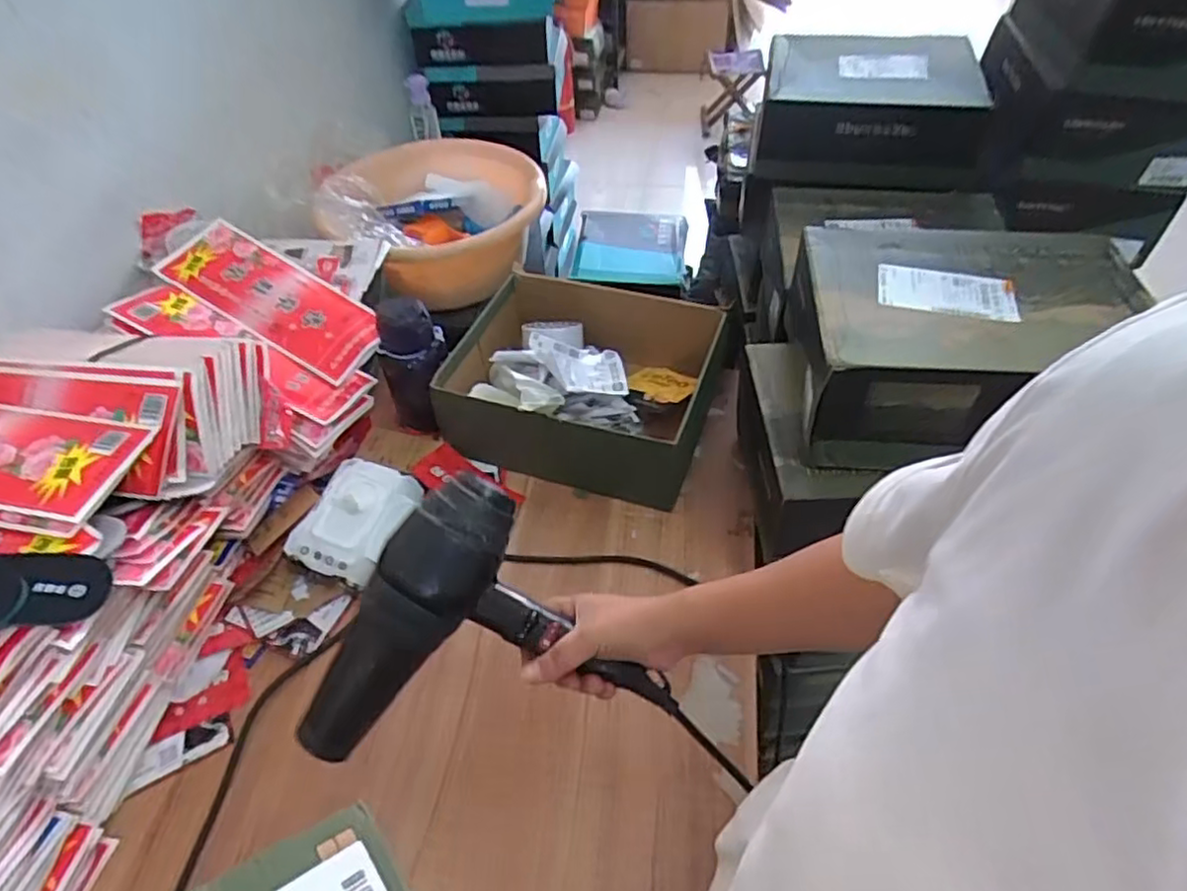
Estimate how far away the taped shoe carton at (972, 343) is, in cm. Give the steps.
Edge pixels: (788, 297), (1154, 304)
Actual size ≈ 37.8 cm
Apparent size = √((1154 − 788)² + (304 − 297)²) = 366 px
Focal length ≈ 680 px
Depth = focal length × actual size ÷ apparent size = 680 × 37.8 ÷ 366 = 70.2 cm
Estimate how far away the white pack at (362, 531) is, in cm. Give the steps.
Edge pixels: (390, 467), (319, 574)
Actual size ≈ 15.1 cm
Apparent size = √((390 − 319)² + (574 − 467)²) = 128 px
Depth = focal length × actual size ÷ apparent size = 680 × 15.1 ÷ 128 = 80.2 cm
